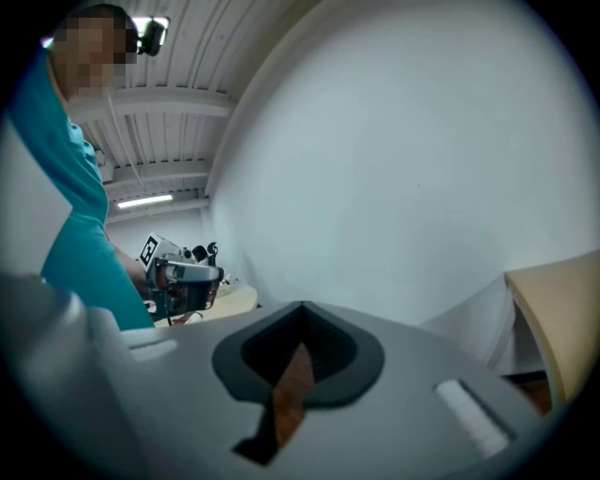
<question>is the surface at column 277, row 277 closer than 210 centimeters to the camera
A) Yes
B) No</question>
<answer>A</answer>
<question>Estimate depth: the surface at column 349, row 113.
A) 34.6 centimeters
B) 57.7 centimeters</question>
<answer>B</answer>
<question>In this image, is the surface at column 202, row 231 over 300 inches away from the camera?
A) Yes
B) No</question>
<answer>B</answer>
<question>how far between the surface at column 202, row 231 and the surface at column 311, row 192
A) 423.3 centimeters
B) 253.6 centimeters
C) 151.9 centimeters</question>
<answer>A</answer>
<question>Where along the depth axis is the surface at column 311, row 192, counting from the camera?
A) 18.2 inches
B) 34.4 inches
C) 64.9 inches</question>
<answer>B</answer>
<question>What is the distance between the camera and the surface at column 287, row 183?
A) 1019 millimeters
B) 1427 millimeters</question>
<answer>A</answer>
